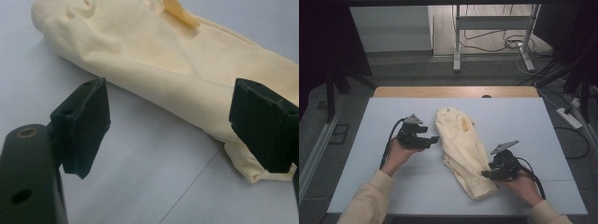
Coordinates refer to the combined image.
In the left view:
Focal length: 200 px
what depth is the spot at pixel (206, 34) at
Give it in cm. 22.5 cm
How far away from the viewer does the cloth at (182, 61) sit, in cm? 19.9 cm
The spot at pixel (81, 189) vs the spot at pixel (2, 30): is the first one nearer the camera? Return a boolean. True
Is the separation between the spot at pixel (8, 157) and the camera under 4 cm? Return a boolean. False
